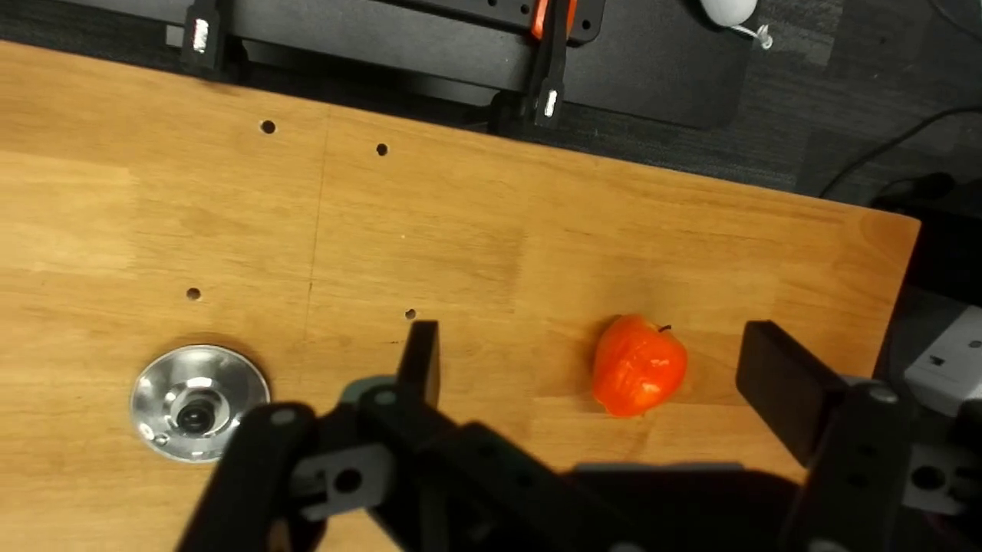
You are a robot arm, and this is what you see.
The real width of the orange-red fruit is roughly 3.0 inches.
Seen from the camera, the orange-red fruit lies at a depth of 17.8 inches.
